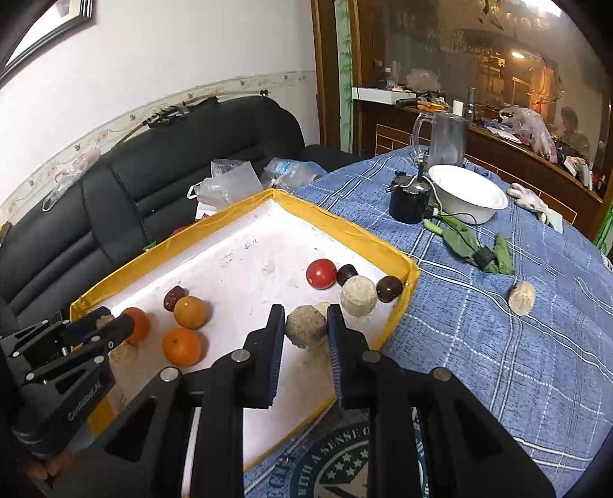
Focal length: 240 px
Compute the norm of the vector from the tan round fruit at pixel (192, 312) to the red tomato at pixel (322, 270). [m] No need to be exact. It's about 0.13 metres.
